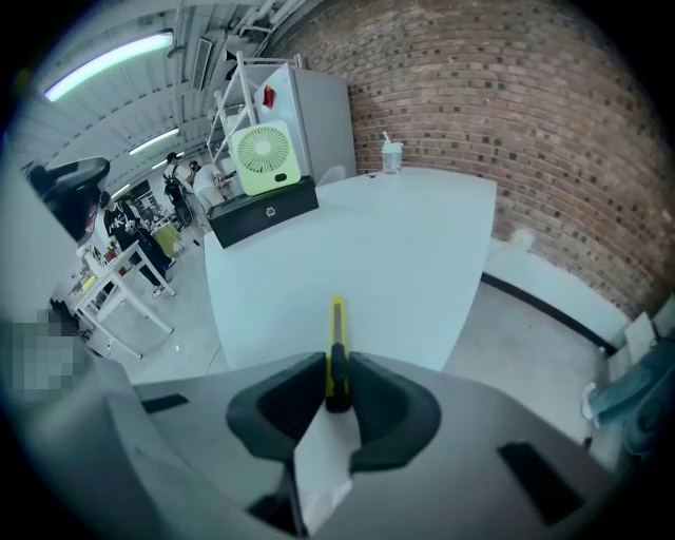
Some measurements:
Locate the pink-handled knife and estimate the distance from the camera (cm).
I can't tell, because I don't see any pink-handled knife.
